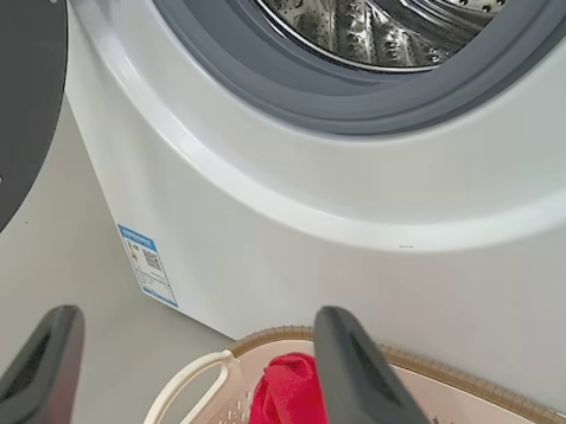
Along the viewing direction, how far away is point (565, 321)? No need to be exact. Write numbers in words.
Thirty-seven centimetres.
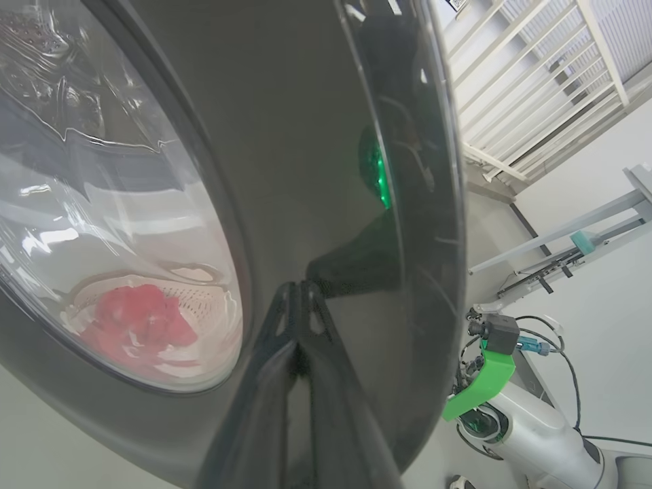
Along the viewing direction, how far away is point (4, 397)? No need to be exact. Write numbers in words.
Forty-eight centimetres.
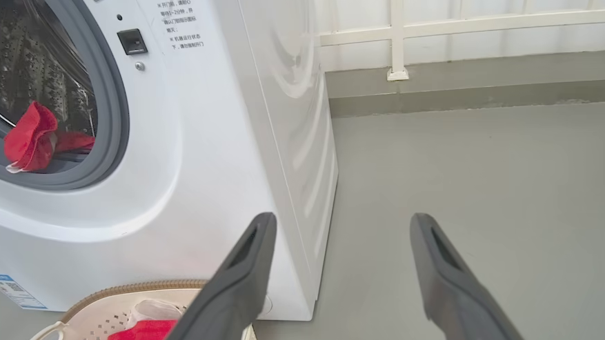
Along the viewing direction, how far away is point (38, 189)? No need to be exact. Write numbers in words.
Forty-nine centimetres.
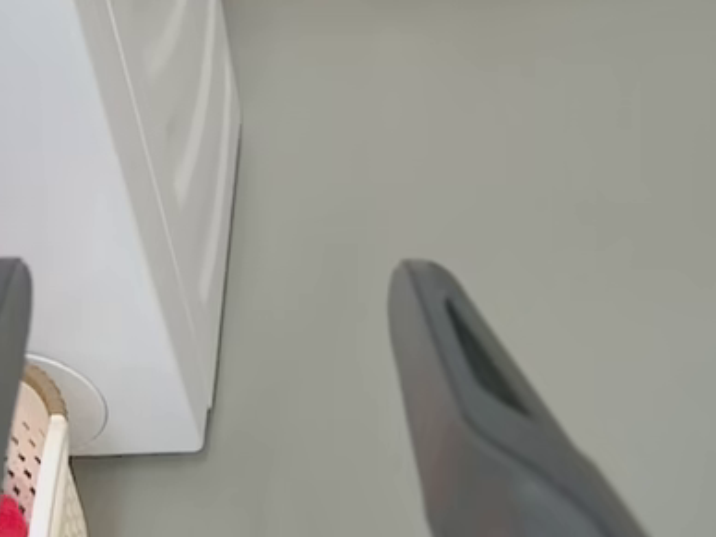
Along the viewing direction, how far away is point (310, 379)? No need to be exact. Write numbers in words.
Sixty-nine centimetres.
